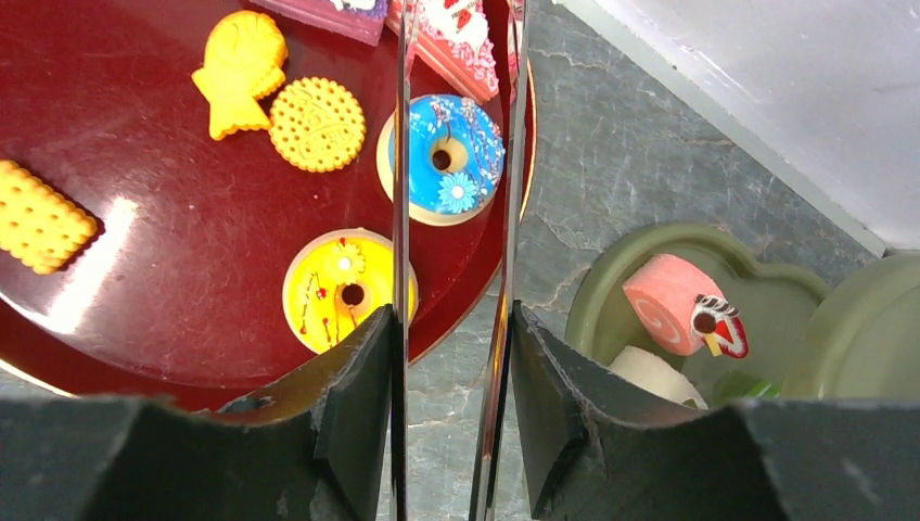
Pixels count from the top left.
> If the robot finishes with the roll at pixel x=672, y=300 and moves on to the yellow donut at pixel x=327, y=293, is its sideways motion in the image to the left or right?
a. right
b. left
b
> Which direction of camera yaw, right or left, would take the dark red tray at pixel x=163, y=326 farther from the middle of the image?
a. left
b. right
b
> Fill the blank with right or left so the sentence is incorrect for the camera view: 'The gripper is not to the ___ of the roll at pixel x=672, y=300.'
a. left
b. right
a
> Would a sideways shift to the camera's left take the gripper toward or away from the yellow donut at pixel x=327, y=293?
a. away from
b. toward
b
